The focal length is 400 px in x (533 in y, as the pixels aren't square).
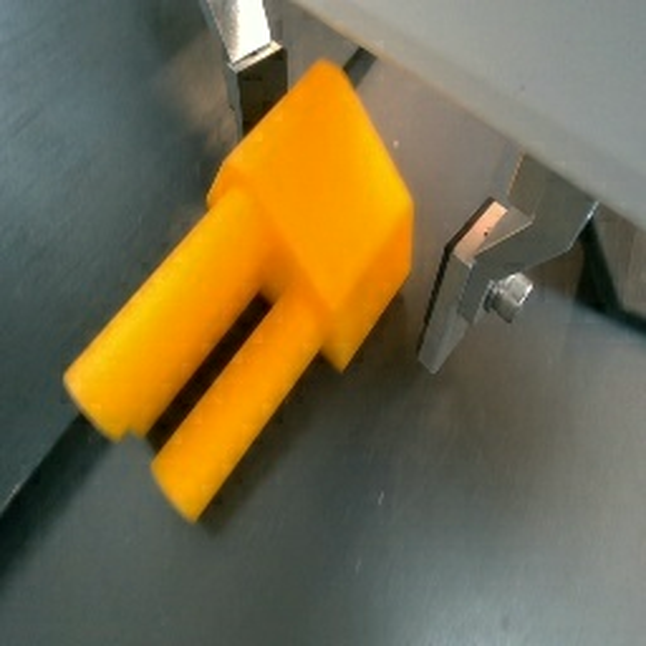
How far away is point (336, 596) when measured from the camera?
0.11 m

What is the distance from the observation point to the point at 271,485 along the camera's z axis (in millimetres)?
127

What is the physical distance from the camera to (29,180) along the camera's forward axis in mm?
133

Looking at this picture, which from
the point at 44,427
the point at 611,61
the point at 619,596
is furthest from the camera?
the point at 44,427

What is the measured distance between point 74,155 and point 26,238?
0.093 ft

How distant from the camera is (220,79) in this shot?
0.580ft

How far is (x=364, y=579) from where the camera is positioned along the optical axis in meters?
0.11

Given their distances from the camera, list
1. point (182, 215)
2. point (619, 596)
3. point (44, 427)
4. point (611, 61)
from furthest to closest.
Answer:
point (182, 215), point (44, 427), point (619, 596), point (611, 61)

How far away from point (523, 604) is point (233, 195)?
117mm

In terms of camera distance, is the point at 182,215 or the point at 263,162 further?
the point at 182,215

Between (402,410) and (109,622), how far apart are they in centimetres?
10.1

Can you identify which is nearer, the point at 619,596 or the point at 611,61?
the point at 611,61

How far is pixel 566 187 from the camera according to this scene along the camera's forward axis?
0.10 m

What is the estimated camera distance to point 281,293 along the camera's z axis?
129 mm

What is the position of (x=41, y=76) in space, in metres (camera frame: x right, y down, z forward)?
(-0.097, -0.066, 0.139)

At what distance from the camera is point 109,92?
151 mm

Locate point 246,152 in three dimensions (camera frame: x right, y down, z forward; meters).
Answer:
(-0.020, -0.037, 0.112)

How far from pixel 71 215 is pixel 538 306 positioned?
0.17 metres

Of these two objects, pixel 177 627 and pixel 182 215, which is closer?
pixel 177 627

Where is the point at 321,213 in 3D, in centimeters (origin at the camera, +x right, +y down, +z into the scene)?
(0.2, -2.5, 11.9)

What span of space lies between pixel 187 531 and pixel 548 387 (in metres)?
0.12

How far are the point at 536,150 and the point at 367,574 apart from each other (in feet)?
0.30

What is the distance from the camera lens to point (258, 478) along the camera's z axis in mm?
129
